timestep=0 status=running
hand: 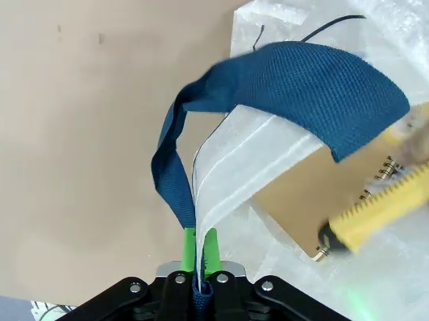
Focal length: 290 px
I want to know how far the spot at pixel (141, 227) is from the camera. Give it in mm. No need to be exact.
~393 millimetres
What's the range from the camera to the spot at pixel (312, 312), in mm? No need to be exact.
~81 millimetres
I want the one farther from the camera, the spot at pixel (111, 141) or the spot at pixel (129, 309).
The spot at pixel (111, 141)
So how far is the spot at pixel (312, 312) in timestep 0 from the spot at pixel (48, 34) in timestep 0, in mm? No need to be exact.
~388 millimetres
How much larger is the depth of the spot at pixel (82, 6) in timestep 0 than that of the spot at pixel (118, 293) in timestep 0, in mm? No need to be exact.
~212 millimetres
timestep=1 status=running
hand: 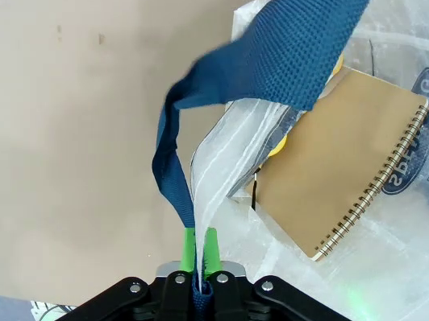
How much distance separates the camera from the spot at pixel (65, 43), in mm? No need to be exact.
~311 millimetres
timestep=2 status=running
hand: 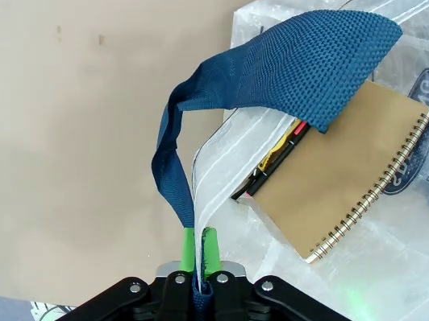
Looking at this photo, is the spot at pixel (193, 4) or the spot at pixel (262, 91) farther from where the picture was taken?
The spot at pixel (193, 4)
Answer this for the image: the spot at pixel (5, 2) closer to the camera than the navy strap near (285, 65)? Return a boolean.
False
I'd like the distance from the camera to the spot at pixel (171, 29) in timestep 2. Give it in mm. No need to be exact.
~327 millimetres
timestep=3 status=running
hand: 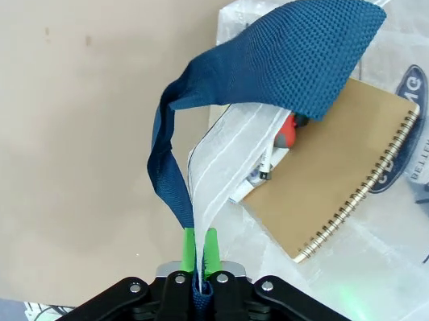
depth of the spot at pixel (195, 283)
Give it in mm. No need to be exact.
~95 millimetres
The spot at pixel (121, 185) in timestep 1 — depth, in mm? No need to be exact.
~373 millimetres
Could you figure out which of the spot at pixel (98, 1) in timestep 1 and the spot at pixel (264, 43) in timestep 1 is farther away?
The spot at pixel (98, 1) in timestep 1
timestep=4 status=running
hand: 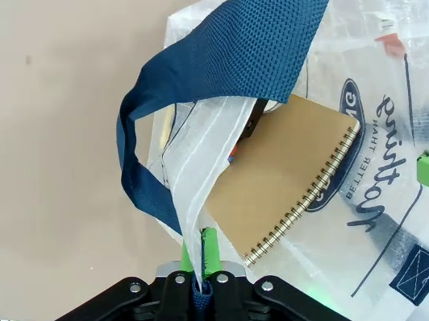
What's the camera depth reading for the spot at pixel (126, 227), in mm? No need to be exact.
~383 millimetres
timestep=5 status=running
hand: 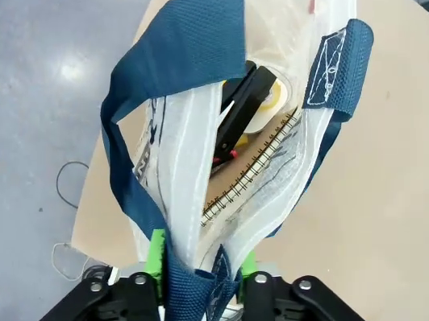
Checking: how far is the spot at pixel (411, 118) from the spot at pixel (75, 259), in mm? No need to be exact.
~1652 millimetres
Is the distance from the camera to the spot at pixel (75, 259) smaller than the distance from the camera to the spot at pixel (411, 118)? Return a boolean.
False
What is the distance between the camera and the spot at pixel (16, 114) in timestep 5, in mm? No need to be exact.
~1330 millimetres
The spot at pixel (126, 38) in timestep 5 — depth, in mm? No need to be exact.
~1277 millimetres
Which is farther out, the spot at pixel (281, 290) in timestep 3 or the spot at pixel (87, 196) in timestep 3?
The spot at pixel (87, 196) in timestep 3
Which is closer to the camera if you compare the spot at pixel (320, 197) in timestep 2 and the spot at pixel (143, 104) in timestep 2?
The spot at pixel (320, 197) in timestep 2
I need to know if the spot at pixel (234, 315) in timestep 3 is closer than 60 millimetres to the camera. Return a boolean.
False
